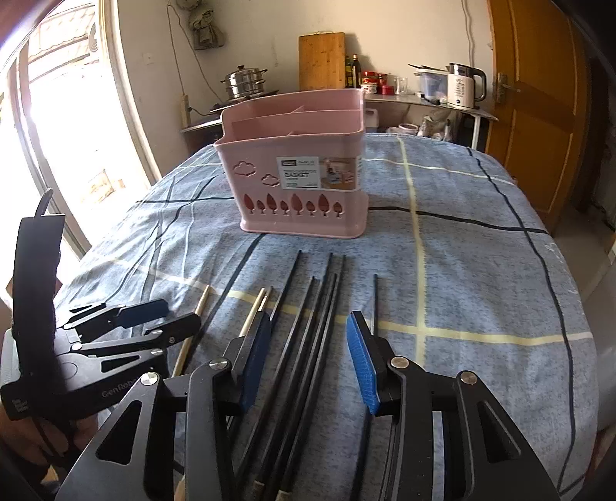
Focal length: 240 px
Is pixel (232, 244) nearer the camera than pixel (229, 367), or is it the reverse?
Pixel (229, 367).

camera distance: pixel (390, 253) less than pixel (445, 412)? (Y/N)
N.

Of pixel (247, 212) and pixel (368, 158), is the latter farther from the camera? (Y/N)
Y.

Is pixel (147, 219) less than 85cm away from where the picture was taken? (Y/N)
Y.

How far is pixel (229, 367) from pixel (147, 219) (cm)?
About 40.1cm.

